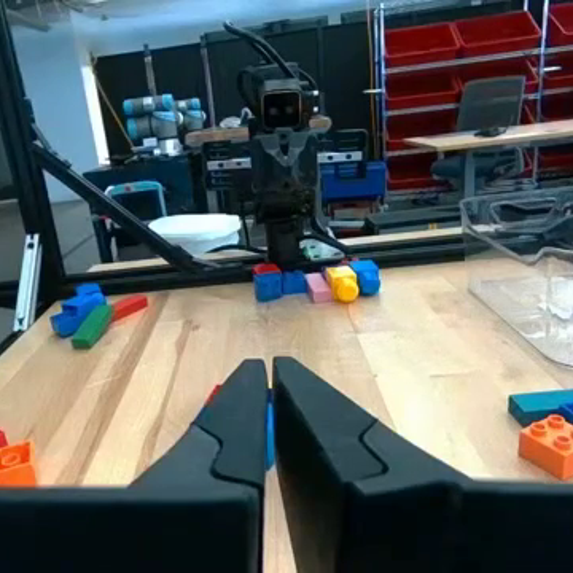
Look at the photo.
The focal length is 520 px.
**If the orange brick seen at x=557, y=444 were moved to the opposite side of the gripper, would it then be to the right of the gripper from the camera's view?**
No.

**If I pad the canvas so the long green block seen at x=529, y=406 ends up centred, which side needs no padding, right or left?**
Left.

